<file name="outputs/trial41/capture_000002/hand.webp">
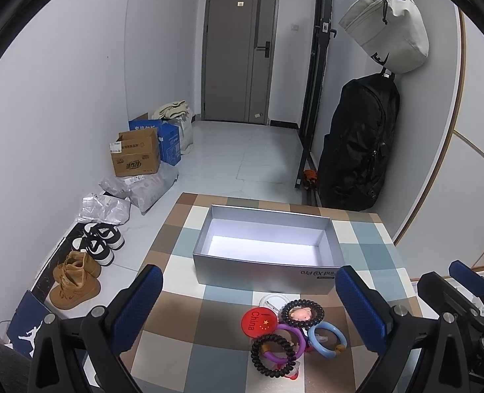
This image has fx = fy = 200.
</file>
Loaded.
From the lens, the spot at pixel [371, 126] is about 16.4 inches away.
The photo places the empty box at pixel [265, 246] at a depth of 12.3 inches.
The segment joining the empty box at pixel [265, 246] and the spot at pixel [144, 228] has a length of 31.1 inches.
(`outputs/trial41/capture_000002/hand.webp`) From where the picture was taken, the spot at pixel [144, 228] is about 35.7 inches away.
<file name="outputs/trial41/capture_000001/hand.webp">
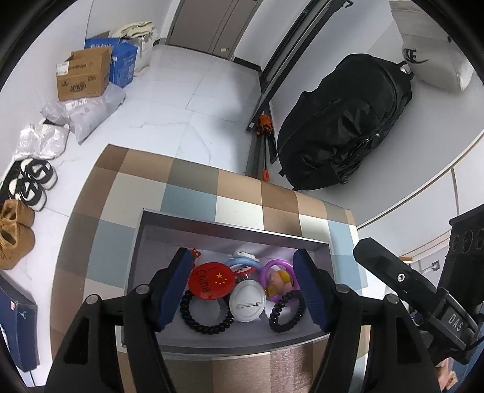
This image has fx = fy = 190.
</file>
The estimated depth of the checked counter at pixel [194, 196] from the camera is 8.5 inches.
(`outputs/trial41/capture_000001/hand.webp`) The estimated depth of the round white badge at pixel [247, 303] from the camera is 6.2 inches.
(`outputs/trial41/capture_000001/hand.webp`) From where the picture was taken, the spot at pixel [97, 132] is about 25.0 inches away.
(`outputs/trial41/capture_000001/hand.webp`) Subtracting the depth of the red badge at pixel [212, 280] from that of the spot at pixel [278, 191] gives 4.8 inches.
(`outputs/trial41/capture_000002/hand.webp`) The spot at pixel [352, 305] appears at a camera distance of 3.0 inches.
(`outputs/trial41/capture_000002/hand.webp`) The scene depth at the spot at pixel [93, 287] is 22.2 inches.
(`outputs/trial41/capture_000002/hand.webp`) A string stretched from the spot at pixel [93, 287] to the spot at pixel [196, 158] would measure 46.9 inches.
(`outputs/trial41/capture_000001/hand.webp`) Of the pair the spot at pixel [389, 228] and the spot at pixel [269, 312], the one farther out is the spot at pixel [389, 228].
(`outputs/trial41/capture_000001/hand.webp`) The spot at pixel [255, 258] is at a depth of 7.5 inches.
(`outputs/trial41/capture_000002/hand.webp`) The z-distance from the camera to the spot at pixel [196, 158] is 61.1 inches.
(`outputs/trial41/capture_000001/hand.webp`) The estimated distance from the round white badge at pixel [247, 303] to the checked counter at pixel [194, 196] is 5.2 inches.
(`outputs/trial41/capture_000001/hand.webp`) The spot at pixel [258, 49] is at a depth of 63.0 inches.
